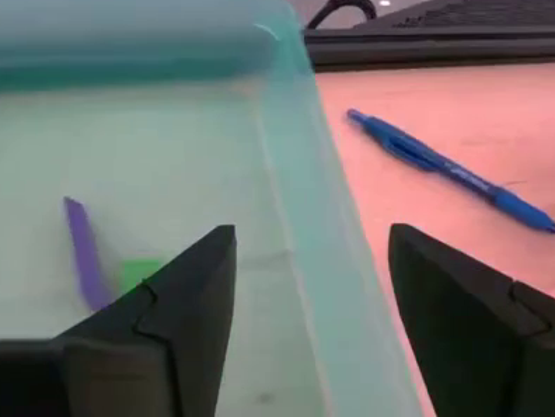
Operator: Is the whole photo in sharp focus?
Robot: No, the picture is rather soft, and the bin and the things in it look blurry.
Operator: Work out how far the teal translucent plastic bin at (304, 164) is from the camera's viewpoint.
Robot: 25.6 cm
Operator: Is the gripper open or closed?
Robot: The gripper is open, with a wide gap between its two fingers.
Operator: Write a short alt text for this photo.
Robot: A robot gripper's dark fingers reach over a translucent teal bin on a pink surface, with a pen lying beside it.
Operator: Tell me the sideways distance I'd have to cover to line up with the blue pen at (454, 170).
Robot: 9.6 cm right
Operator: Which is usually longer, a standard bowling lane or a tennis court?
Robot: A tennis court is longer, at about 24 metres compared with roughly 18 metres from a bowling lane's foul line to the head pin.
